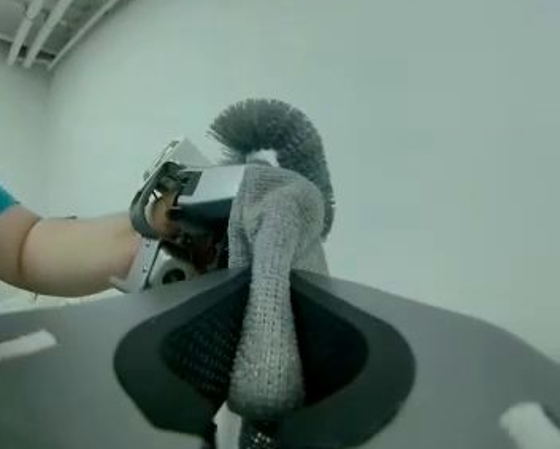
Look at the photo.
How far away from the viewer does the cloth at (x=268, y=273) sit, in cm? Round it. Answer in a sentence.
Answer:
The cloth at (x=268, y=273) appears at a camera distance of 10cm.
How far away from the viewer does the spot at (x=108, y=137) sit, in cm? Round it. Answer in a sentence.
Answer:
The spot at (x=108, y=137) appears at a camera distance of 106cm.
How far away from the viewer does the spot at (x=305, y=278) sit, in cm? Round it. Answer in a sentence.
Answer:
The spot at (x=305, y=278) appears at a camera distance of 10cm.
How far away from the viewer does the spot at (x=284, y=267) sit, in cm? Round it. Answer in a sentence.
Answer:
The spot at (x=284, y=267) appears at a camera distance of 11cm.
